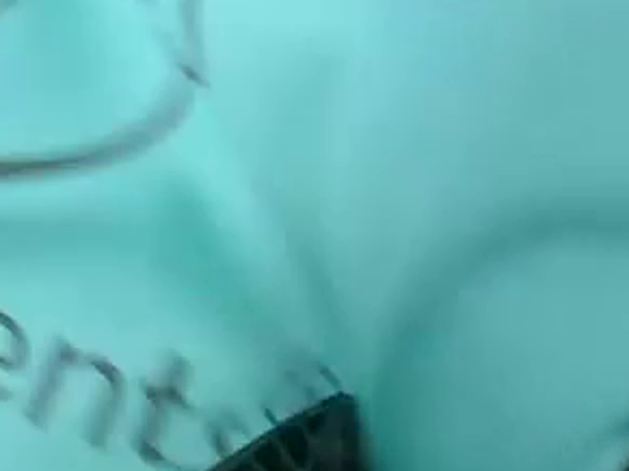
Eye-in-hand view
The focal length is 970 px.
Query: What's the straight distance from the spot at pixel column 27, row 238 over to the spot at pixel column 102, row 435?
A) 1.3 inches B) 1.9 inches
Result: A
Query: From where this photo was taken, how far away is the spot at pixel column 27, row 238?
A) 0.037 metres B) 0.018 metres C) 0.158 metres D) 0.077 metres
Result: C
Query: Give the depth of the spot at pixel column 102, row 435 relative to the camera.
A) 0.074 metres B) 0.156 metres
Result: B
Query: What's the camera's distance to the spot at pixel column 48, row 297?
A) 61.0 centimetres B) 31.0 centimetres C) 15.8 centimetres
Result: C
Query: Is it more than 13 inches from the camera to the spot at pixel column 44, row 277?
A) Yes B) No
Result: B
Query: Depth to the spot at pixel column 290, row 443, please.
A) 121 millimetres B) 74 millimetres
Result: A
